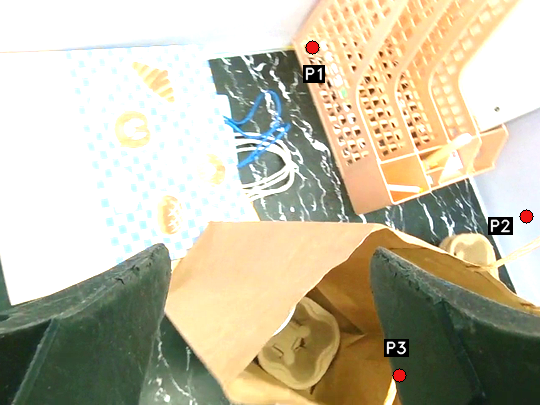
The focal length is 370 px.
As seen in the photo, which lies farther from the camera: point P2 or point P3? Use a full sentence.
Measured from the camera, the farther of point P2 and point P3 is point P2.
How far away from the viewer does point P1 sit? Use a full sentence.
Point P1 has a depth from the camera of 0.591 m.
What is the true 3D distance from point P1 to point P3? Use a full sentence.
Taking depth into account, point P1 and point P3 are 0.569 m apart.
